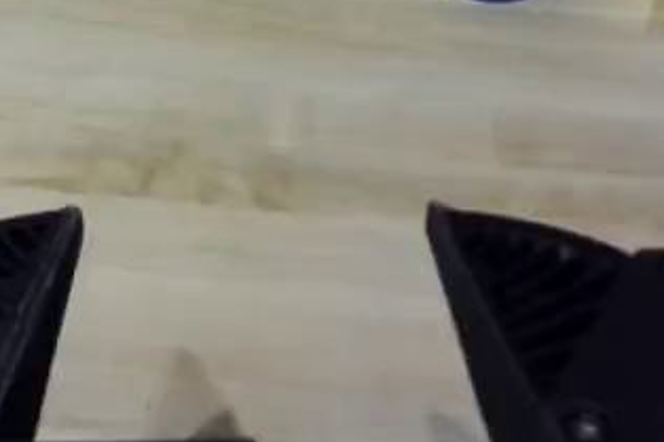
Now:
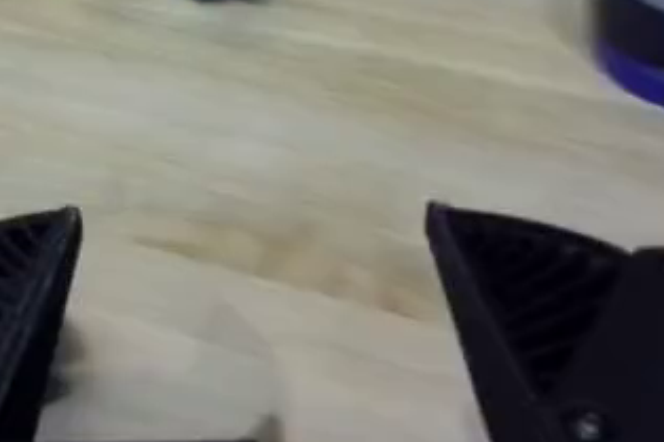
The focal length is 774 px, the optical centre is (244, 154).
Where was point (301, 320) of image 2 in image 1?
[183, 230]
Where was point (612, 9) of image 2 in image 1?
out of view
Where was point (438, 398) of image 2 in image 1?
[324, 280]
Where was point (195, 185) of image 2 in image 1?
[62, 122]
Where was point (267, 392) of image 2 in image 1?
[158, 301]
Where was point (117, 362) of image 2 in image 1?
hidden
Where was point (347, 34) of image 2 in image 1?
out of view
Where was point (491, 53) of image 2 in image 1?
out of view
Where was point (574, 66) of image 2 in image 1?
out of view
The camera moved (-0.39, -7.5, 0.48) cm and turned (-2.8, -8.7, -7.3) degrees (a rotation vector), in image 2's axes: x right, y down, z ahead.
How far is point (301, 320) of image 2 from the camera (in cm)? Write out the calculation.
Same point in image 1: (183, 230)
Lens distortion: small
Corrected for the turn = (183, 230) rotated by (2.8, 8.7, 7.3) degrees = (294, 191)
Shift in y = 191 - 320 = -129 px
Pixels from centre = 191 - 154 = 37 px
Depth = (focal length · move down - pixels from centre · move ahead) / shift = (774 · (-7.5) - 37 · 0.48) / (-129) = (-5805 - 17.76) / (-129) = -5822.76 / (-129) = 45.1 cm
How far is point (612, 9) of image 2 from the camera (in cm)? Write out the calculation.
Same point in image 1: out of view, so can't triangulate
Depth by eye ≈ 49.4 cm
